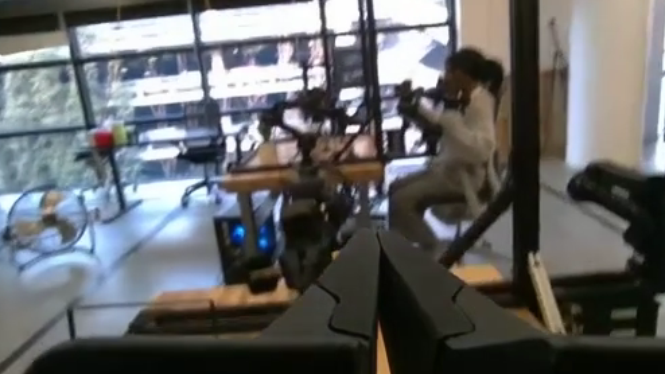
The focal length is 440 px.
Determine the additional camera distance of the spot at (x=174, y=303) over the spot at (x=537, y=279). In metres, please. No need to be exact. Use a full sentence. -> The spot at (x=174, y=303) is farther from the camera than the spot at (x=537, y=279) by 0.2 m.
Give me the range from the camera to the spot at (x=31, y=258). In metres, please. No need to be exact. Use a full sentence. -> The range from the camera to the spot at (x=31, y=258) is 3.6 m.
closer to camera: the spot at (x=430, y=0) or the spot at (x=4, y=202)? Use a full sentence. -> In this photo, of the spot at (x=430, y=0) and the spot at (x=4, y=202), the one closer to the camera is the spot at (x=430, y=0).
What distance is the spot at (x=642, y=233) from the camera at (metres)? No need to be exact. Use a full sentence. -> The picture puts the spot at (x=642, y=233) at a depth of 0.8 m.
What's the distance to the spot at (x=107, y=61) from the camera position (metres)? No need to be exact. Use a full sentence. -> The z-distance from the camera to the spot at (x=107, y=61) is 4.4 m.
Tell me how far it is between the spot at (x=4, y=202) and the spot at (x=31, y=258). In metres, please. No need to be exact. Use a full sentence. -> As the crow flies, the spot at (x=4, y=202) to the spot at (x=31, y=258) is 1.6 m.
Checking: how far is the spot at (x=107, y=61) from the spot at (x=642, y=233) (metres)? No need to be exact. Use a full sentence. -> distance from the spot at (x=107, y=61) to the spot at (x=642, y=233) is roughly 4.8 m
